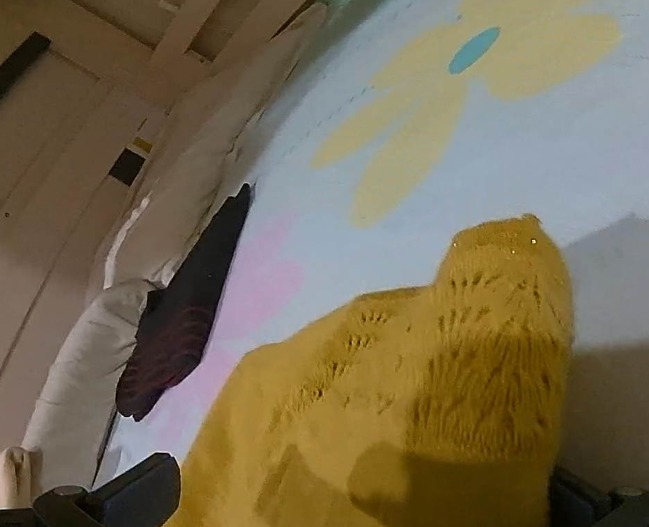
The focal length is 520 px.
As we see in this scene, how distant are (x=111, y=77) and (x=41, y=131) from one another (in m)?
0.214

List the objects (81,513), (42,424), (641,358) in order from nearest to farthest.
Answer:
1. (81,513)
2. (641,358)
3. (42,424)

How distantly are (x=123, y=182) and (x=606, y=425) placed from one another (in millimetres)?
1064

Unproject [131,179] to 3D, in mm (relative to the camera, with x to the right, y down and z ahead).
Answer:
(-409, -188, 1042)

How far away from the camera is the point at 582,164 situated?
0.610 ft

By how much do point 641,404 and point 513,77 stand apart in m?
0.212

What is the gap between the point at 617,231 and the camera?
15.5 cm

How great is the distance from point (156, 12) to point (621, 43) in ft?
3.686

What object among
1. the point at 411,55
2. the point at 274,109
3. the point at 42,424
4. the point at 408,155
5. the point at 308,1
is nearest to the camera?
the point at 408,155

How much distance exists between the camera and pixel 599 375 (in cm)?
13.2

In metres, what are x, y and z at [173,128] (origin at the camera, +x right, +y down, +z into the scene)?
(-0.315, -0.288, 1.034)

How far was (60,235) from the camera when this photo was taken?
934 millimetres

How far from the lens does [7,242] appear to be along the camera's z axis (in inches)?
34.40

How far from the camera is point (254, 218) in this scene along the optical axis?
1.772 feet

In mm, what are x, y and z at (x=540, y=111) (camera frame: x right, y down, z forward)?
(103, -77, 230)

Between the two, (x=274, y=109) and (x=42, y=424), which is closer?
(x=42, y=424)

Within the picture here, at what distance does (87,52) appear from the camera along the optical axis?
1.065m

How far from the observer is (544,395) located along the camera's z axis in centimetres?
10.3

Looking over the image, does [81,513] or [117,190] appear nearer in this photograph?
[81,513]

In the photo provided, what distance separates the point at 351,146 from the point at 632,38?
9.95 inches

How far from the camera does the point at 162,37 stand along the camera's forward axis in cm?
111.6

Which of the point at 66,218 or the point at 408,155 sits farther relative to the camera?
the point at 66,218

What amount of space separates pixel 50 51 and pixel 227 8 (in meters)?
0.428
